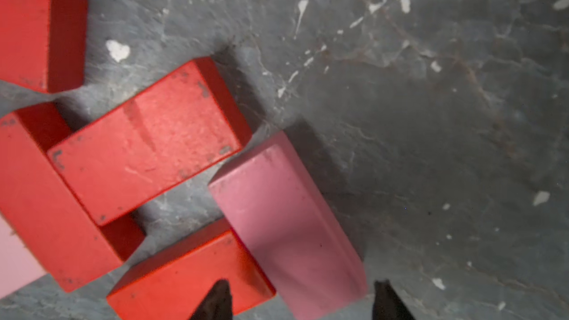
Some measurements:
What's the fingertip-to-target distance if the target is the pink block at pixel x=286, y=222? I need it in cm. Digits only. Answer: 2.2
